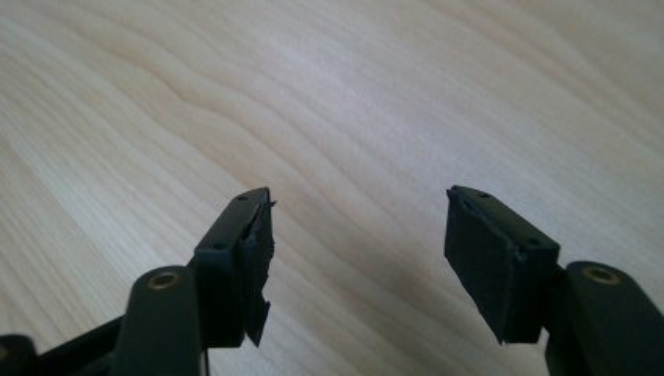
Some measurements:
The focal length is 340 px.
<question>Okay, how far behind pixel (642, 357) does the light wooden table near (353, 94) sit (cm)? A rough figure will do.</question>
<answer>10</answer>
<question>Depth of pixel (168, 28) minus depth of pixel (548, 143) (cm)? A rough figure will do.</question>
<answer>3</answer>
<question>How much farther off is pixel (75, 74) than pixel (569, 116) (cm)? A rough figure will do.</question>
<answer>3</answer>
